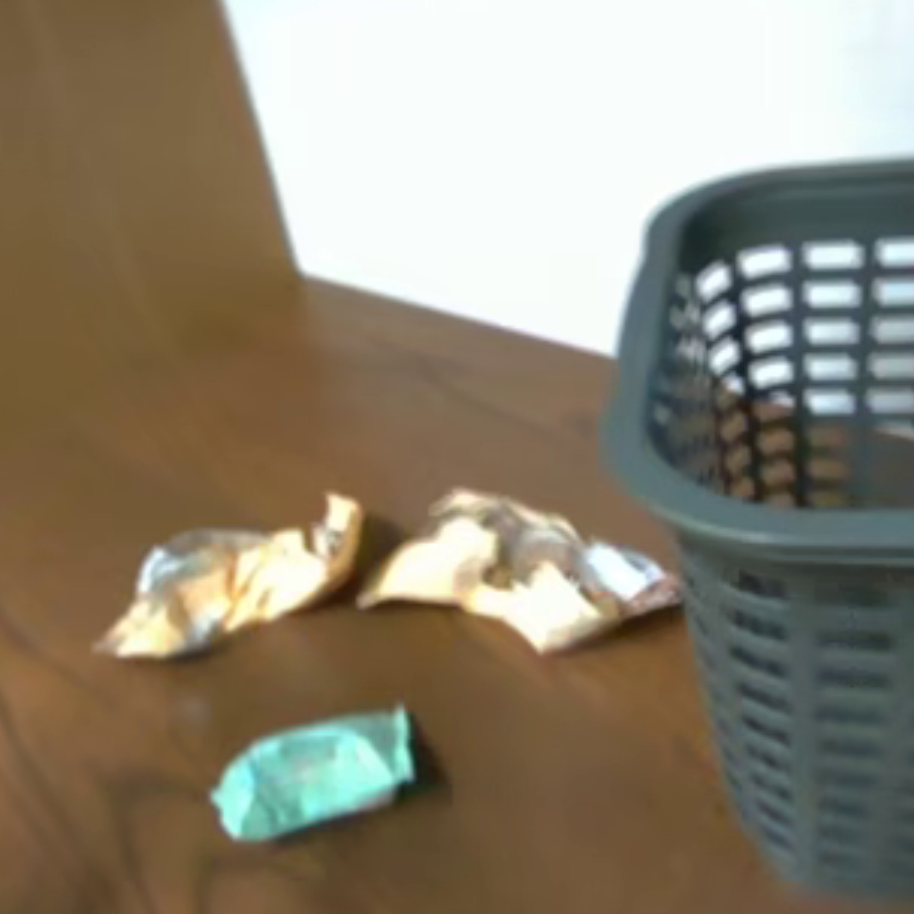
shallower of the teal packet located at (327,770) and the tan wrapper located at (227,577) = teal packet
